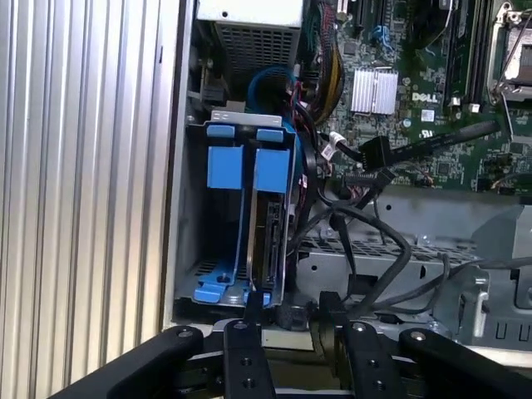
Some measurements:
In a selfie-style mirrored version of this photo, is the green motherboard @ (468, 166) on the left side?
=> yes
On a centred gripper, which side is a bumper pad against the green motherboard @ (468, 166) least needed, right or left?
=> left
